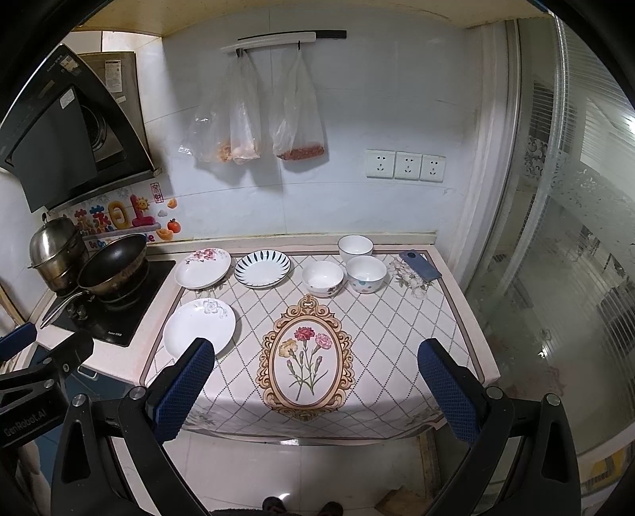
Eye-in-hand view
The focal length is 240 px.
Where along the depth axis is the point at (158, 118), counting from the camera? Roughly is fine.
Answer:
53 cm.
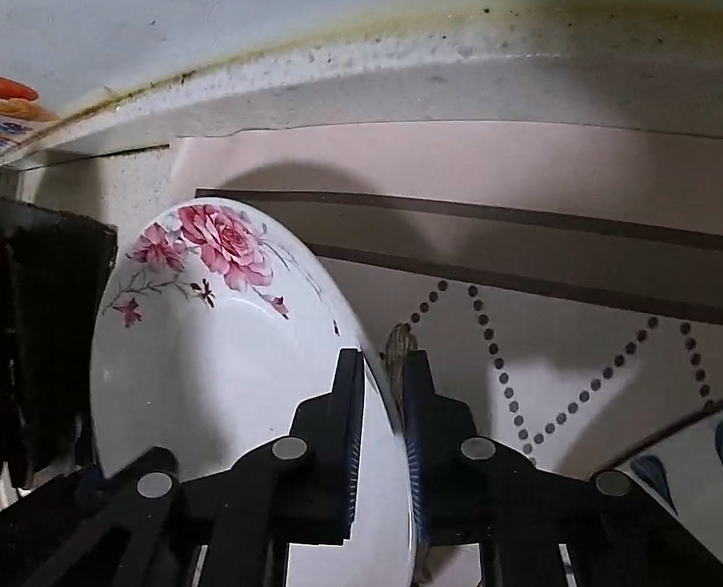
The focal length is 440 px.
Where along the depth axis is the point at (159, 262), counting from the camera? Roughly is fine.
Answer:
19 cm.
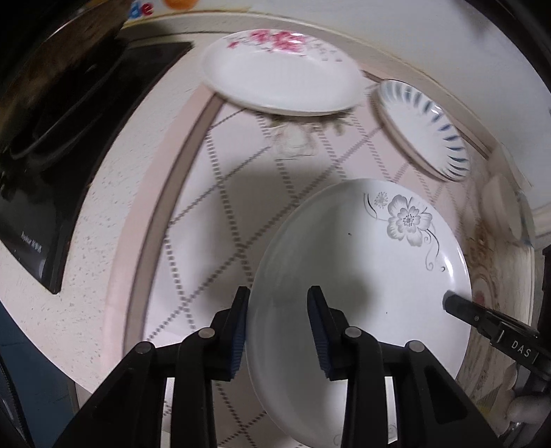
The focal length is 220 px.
Where along the depth axis is the point at (208, 244), counting from the camera? Roughly is fine.
Answer:
17 cm.
